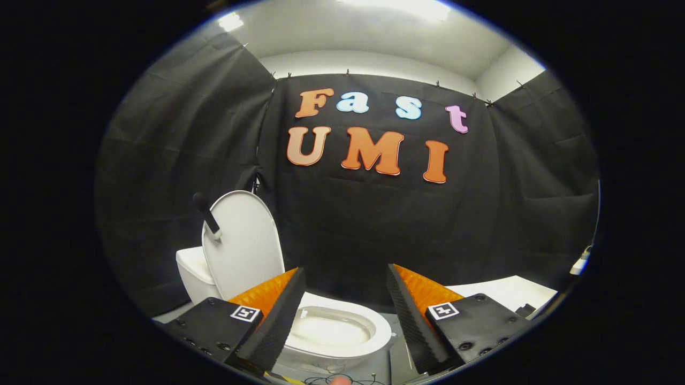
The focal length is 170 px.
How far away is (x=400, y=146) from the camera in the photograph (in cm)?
100.6

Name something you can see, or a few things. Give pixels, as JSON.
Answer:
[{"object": "bowl", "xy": [342, 331]}, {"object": "toilet lid", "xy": [243, 243]}]

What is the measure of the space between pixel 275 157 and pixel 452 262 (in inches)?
61.26

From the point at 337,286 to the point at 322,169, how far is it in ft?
3.247

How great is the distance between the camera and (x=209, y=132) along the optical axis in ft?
2.365

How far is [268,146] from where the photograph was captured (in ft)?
3.834

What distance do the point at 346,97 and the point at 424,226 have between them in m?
1.156

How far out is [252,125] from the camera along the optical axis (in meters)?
1.066

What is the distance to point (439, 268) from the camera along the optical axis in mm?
966

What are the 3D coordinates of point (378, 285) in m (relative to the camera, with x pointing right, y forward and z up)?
(0.220, 1.060, -0.751)

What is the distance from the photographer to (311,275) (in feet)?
3.842

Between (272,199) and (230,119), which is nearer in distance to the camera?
(230,119)

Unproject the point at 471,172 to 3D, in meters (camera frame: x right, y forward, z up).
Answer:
(0.830, 0.923, 0.166)

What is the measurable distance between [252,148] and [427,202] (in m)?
1.314

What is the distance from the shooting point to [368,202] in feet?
3.434

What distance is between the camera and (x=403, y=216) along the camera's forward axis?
100.6 centimetres
